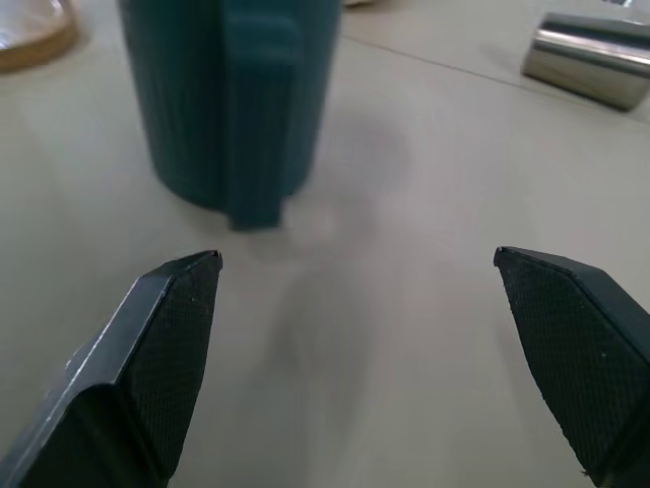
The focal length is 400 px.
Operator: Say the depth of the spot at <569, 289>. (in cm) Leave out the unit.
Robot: 7.3
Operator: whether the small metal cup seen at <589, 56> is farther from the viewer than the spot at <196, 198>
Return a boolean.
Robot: true
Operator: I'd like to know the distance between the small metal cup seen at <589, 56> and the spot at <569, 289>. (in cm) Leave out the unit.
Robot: 28.6
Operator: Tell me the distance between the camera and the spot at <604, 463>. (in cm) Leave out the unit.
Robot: 6.4
